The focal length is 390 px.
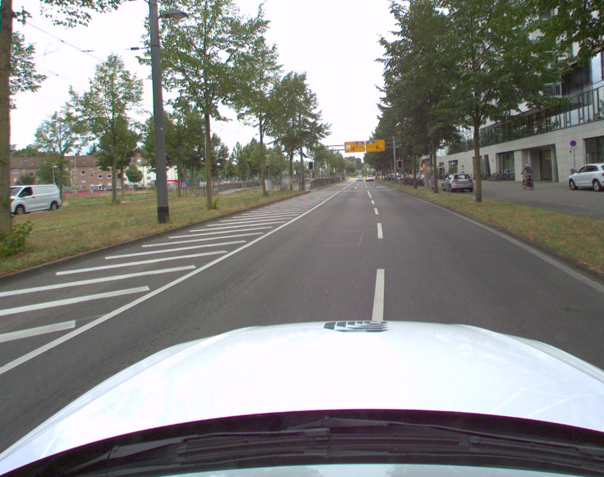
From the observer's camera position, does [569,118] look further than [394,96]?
Yes

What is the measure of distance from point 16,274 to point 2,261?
1315mm

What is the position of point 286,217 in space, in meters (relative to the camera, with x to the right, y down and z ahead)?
(-0.49, -0.84, 15.12)

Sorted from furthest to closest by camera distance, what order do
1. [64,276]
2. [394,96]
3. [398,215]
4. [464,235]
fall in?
[394,96]
[398,215]
[464,235]
[64,276]

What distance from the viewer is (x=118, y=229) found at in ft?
40.8

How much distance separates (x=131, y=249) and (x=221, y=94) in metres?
8.33

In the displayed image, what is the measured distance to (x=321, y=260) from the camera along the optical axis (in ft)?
23.6

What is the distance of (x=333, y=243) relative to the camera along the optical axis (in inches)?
348

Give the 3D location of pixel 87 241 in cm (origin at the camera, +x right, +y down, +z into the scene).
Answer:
(-479, -1, 963)

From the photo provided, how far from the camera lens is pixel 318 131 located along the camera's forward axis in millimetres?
34551

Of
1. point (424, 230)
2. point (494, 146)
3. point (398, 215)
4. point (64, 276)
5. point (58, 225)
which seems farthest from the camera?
point (494, 146)

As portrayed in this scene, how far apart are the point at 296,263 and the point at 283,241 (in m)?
2.40

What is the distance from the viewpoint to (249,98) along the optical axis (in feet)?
60.4

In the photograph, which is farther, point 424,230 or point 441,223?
point 441,223

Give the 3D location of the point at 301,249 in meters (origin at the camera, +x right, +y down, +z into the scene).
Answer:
(0.03, 0.21, 8.28)

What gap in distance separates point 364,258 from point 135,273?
3.87 m

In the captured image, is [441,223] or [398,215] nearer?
[441,223]

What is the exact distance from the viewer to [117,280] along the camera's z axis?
658 cm

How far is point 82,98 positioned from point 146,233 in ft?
76.3

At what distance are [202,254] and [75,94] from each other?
87.4 feet

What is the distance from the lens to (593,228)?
7.94 meters

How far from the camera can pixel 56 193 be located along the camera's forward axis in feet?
98.3

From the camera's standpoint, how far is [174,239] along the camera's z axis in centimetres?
1072
